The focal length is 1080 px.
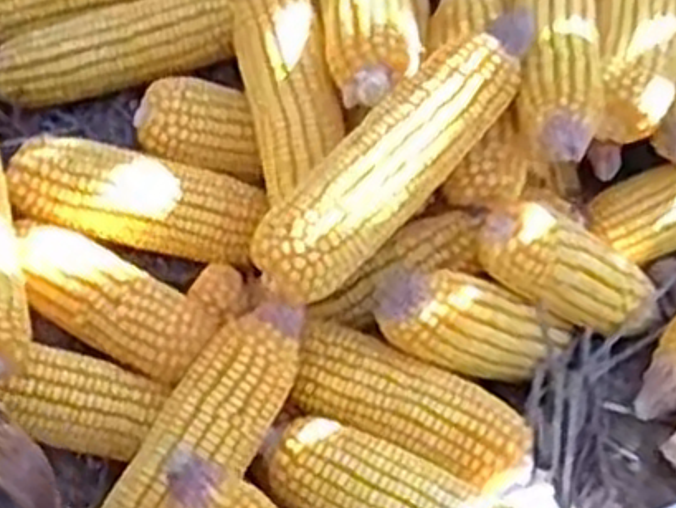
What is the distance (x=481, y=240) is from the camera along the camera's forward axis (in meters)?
0.615

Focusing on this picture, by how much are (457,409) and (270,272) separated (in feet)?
0.414

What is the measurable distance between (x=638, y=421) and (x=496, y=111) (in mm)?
207

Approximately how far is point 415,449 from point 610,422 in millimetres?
140

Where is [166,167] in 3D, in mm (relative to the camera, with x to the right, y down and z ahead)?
(-103, -51, 642)

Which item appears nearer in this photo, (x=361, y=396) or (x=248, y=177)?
(x=361, y=396)

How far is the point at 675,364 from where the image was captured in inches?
25.45

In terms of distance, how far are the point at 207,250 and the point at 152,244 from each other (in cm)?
3.3

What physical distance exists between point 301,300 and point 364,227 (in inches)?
2.01

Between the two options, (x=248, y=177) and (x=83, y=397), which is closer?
(x=83, y=397)

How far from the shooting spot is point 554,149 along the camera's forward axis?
0.586 m

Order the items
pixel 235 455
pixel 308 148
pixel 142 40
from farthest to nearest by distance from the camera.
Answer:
pixel 142 40 > pixel 308 148 > pixel 235 455

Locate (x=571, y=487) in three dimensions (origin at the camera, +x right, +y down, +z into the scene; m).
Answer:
(0.135, 0.135, 0.623)

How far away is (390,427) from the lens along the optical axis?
587 mm

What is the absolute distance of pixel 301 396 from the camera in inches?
23.64

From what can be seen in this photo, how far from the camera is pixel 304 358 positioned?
60.2cm

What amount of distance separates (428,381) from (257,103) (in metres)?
0.196

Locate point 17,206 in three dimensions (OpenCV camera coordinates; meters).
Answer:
(-0.189, -0.028, 0.631)

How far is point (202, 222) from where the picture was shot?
64.3 cm

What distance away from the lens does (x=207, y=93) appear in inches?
26.25

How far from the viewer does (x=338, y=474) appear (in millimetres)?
557

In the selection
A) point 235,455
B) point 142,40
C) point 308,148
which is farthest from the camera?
point 142,40
